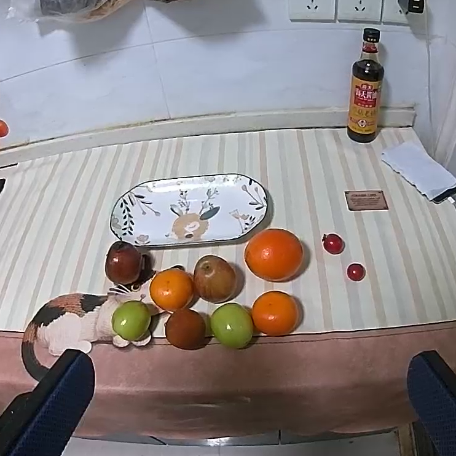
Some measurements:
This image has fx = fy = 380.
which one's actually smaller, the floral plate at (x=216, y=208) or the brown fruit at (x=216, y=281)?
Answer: brown fruit
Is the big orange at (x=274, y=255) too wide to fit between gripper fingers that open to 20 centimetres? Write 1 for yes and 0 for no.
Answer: 0
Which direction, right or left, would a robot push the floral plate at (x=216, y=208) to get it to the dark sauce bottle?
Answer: right
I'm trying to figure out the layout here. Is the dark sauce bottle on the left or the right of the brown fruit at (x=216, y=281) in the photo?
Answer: right
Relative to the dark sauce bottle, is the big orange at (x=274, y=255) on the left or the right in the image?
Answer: left
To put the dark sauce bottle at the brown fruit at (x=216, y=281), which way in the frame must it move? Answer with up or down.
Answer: down
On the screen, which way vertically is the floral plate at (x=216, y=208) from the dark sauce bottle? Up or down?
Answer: down
